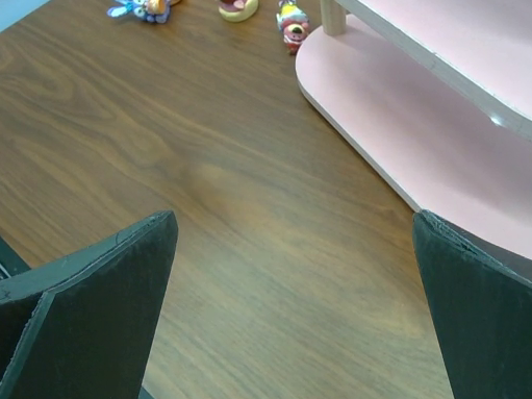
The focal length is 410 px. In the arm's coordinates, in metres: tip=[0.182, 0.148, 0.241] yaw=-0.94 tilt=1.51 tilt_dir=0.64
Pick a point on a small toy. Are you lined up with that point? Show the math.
Small toy: at (293, 21)
Spot straight below the gripper: (331, 356)
Gap right in the picture ≈ -0.029 m
Gap up in the picture ≈ 0.399 m
Picture right, in the arm's axes = (cos(yaw), sin(yaw)) = (cos(-0.94), sin(-0.94)) = (0.590, -0.808)
Picture up, in the arm's axes = (-sin(yaw), cos(yaw)) = (0.808, 0.590)
Move = gap right × picture right + gap up × picture up = -0.029 × (0.590, -0.808) + 0.399 × (0.808, 0.590) = (0.305, 0.259) m
Goal = tip + move = (0.182, 0.148) + (0.305, 0.259) = (0.487, 0.407) m
Distance to move = √(0.305² + 0.259²) = 0.400 m
Lined up (within 0.02 m)? 0.400 ≥ 0.02, so no
